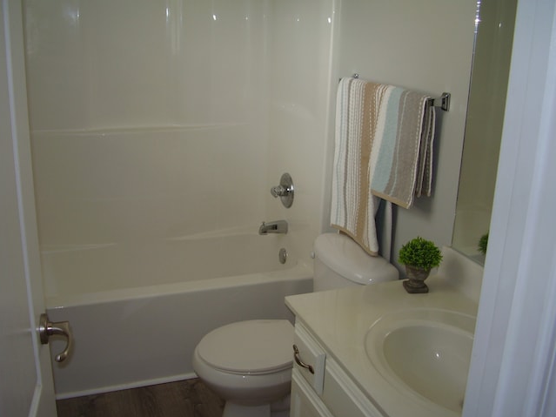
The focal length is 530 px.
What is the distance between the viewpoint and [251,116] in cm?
297

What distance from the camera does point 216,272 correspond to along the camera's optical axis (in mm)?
3074

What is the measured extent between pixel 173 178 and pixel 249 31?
34.9 inches

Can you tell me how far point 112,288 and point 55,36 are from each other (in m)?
1.31

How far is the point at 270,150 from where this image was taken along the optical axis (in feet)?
9.87

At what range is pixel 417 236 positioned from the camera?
1.82 m

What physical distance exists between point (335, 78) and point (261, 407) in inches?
51.8

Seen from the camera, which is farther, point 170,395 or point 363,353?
point 170,395

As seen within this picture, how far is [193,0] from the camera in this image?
2.72 metres

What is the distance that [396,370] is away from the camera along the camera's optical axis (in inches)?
50.9

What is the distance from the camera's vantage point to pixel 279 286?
2.39 metres

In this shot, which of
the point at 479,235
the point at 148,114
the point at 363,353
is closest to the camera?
the point at 363,353

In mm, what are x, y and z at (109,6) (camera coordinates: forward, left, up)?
(2608, 826, 987)

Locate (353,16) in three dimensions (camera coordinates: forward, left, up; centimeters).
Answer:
(208, -29, 74)

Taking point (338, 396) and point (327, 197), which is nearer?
point (338, 396)

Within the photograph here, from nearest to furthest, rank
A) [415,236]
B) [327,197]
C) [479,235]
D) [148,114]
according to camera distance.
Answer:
[479,235] → [415,236] → [327,197] → [148,114]

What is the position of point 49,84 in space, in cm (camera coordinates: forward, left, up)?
(262, 112, 61)

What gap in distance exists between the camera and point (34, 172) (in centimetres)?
268

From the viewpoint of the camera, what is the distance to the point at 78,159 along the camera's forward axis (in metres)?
2.74

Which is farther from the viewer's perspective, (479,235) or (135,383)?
(135,383)

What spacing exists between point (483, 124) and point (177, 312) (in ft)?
4.79

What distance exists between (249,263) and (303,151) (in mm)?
885

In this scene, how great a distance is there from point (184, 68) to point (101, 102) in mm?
457
